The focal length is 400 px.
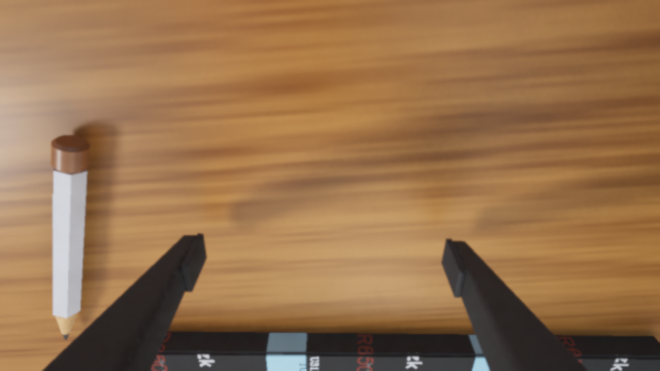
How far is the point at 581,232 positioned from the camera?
133 millimetres

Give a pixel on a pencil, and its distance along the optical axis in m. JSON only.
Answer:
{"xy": [68, 226], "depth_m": 0.122}

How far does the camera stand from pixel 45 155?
12.0 cm

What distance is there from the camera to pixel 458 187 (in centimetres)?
12.5

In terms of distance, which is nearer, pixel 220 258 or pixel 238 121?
pixel 238 121

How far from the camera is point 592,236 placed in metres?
0.134

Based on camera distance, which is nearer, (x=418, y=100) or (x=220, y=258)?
(x=418, y=100)

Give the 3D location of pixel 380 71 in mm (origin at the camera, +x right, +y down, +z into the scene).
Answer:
(13, -31, 108)

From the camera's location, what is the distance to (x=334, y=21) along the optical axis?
101mm

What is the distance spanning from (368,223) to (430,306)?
45mm

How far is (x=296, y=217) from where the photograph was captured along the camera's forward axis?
0.131 metres

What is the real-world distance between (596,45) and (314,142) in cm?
7.9

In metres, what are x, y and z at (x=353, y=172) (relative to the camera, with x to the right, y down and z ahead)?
(0.007, -0.004, 0.122)

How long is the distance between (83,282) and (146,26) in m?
0.096

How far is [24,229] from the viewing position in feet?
0.435

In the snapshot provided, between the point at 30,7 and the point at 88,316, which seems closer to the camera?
the point at 30,7

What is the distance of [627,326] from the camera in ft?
0.508
